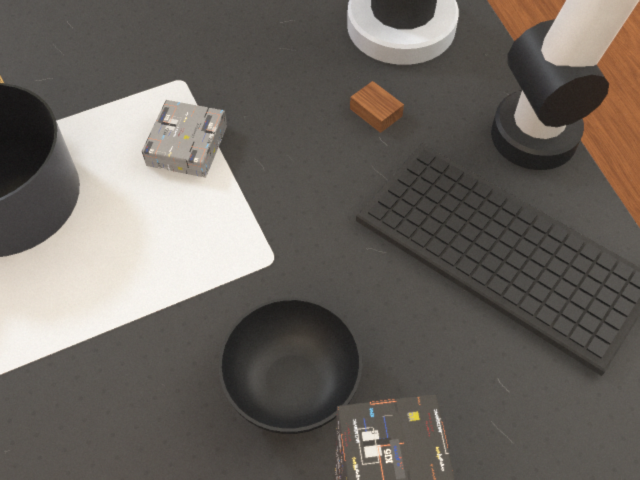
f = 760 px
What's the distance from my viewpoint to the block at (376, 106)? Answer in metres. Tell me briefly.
Depth: 0.910 metres.

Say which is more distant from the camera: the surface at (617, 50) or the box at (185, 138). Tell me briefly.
the surface at (617, 50)

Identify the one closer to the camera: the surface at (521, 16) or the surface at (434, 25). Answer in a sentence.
The surface at (434, 25) sits closer.

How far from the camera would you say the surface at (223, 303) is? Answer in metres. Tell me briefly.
Looks like 0.795 metres.

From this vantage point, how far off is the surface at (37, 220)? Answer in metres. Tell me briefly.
About 0.805 metres.

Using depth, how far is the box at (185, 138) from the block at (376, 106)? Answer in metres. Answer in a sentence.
The distance is about 0.230 metres.

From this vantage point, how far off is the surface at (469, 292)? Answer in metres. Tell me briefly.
0.797 metres, roughly.

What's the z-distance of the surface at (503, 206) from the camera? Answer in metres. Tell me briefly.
0.837 metres from the camera.

